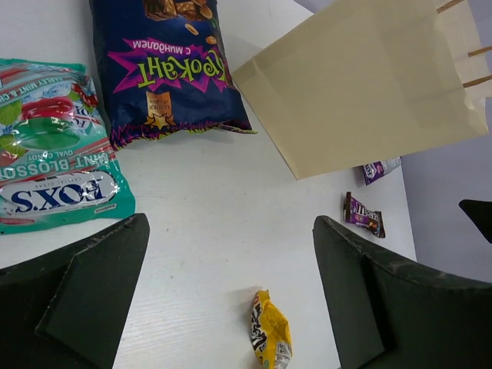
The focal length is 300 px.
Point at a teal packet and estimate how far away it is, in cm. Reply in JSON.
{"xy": [62, 178], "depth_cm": 27.7}
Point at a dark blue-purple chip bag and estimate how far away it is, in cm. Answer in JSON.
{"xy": [166, 81], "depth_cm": 32.7}
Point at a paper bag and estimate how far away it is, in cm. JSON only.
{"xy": [359, 88], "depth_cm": 35.9}
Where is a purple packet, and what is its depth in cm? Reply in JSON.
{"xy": [357, 215], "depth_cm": 58.1}
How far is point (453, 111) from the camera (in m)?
0.32
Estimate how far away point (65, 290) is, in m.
0.08
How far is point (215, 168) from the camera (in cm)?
42.1
